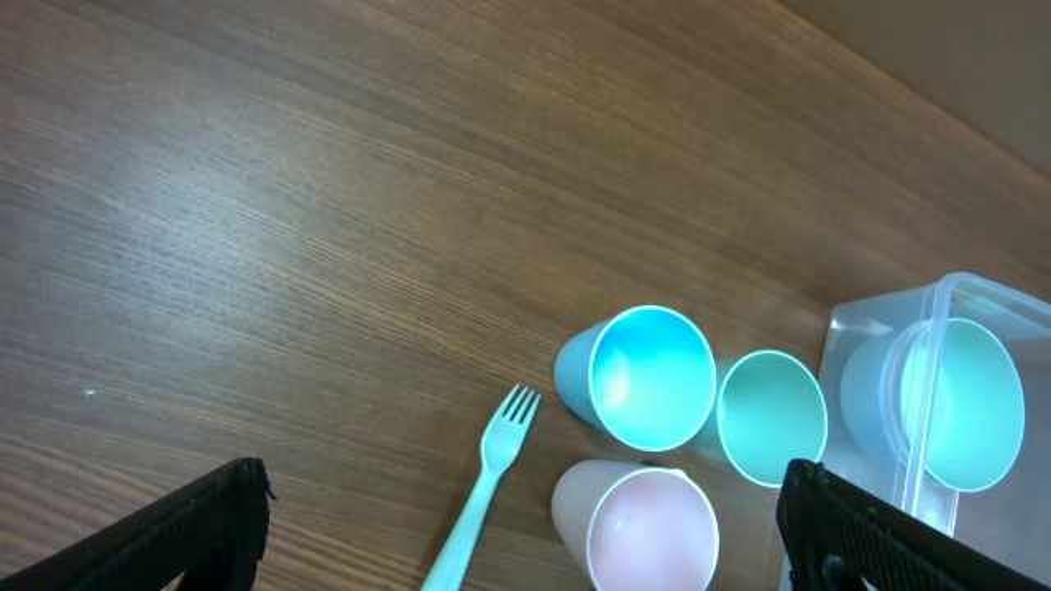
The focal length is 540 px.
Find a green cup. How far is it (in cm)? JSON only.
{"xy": [764, 429], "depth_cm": 33.4}
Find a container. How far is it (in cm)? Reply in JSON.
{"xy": [936, 360], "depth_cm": 32.2}
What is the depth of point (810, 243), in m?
0.43
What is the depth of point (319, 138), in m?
0.33
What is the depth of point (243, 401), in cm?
29.9
